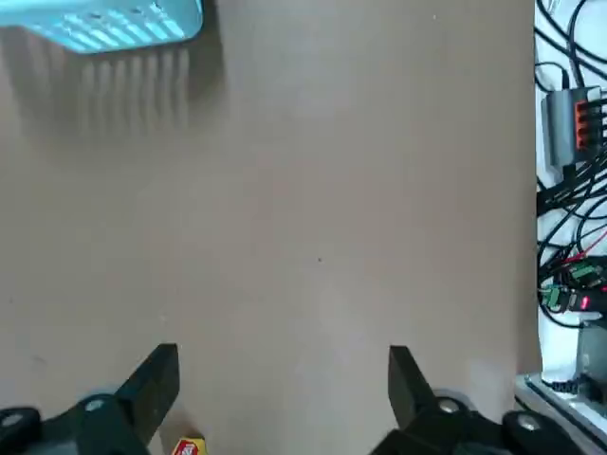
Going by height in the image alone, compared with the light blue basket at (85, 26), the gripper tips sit lower.
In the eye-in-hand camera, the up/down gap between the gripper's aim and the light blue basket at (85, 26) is 0.216 metres up.
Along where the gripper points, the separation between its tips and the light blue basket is 0.205 metres.
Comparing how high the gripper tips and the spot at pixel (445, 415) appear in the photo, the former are higher.
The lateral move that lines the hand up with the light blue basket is 0.197 metres left.
